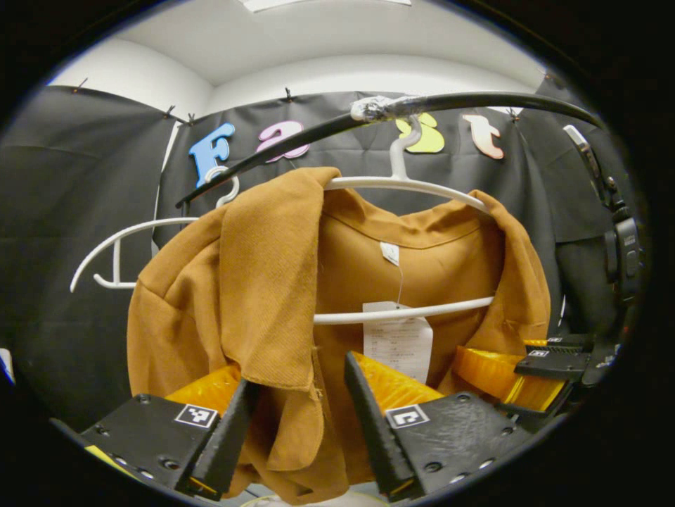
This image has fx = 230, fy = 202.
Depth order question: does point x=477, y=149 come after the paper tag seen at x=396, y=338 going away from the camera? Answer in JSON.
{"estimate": true}
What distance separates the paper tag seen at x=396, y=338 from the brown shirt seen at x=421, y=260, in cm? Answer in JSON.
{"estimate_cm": 6.6}
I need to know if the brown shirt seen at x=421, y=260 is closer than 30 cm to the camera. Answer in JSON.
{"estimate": true}
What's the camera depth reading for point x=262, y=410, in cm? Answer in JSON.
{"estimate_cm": 9.9}
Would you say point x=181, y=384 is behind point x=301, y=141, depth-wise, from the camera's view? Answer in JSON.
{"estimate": false}
